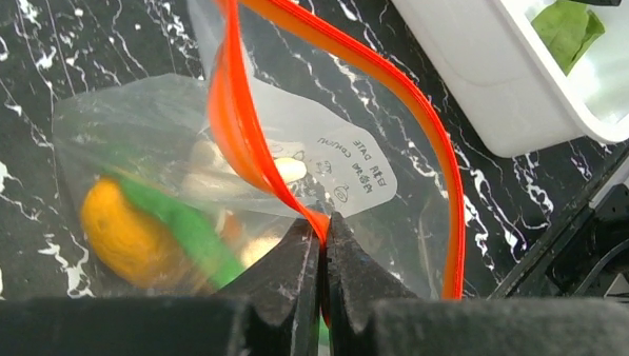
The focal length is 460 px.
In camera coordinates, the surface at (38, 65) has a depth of 0.371 m.
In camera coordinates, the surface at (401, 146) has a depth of 0.495 m.
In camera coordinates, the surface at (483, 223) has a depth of 0.490 m.
